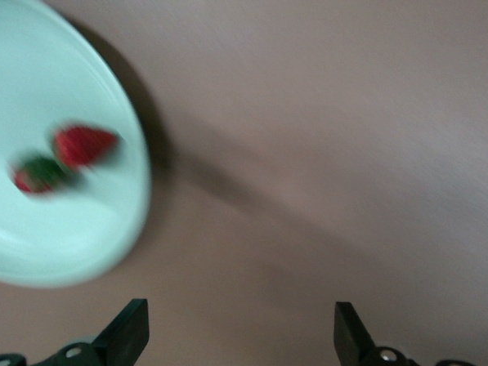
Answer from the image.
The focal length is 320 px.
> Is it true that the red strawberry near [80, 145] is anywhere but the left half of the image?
no
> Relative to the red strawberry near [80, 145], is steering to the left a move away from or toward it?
toward
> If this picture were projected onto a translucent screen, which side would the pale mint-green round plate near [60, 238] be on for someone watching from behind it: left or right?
right
